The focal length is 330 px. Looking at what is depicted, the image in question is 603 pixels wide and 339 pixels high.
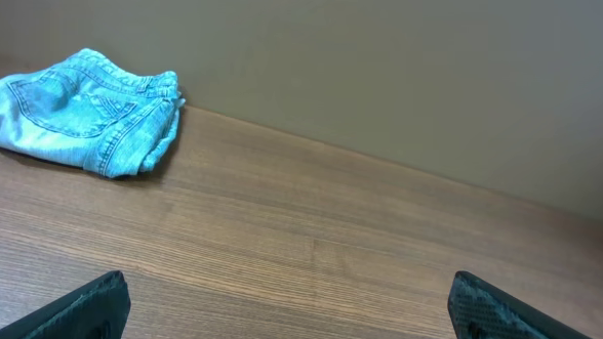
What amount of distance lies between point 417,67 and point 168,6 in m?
0.408

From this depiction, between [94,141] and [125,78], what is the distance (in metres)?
0.207

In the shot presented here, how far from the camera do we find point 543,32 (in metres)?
0.525

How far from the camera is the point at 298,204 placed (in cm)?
43.9

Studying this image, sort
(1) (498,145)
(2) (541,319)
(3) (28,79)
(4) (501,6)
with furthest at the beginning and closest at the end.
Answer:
(1) (498,145) > (4) (501,6) > (3) (28,79) > (2) (541,319)

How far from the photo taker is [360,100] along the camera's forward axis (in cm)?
58.6

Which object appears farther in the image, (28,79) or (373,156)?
(373,156)

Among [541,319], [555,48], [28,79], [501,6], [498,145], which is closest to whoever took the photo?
[541,319]

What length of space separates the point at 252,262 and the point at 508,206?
551 millimetres

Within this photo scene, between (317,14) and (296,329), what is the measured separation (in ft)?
1.443

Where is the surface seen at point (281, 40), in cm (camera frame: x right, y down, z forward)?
(-3.2, -20.7, 53.2)

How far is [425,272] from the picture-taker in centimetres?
39.9

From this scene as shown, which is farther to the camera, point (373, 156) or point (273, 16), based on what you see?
point (373, 156)

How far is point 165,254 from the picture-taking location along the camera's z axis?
0.992 feet

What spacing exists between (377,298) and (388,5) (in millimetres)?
417

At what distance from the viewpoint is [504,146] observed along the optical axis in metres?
0.636

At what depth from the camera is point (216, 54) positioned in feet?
1.781

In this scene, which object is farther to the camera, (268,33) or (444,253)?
(268,33)

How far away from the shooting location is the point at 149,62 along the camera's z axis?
550 mm

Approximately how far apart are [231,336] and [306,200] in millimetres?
223

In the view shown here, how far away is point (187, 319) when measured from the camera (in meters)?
0.257

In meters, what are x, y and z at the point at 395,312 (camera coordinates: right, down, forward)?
(0.093, 0.143, 0.331)

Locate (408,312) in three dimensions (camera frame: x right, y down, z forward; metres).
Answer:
(0.108, 0.145, 0.337)
